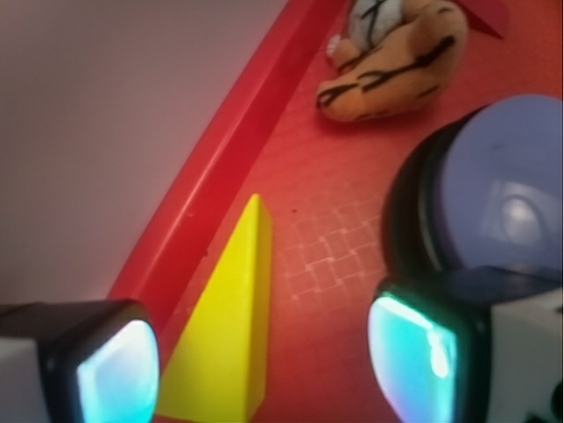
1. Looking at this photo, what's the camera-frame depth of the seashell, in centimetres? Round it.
Not found.
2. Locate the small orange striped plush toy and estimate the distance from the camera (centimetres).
column 401, row 61, 9 cm
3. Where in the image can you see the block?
column 227, row 332
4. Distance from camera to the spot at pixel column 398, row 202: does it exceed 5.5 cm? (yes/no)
Yes.
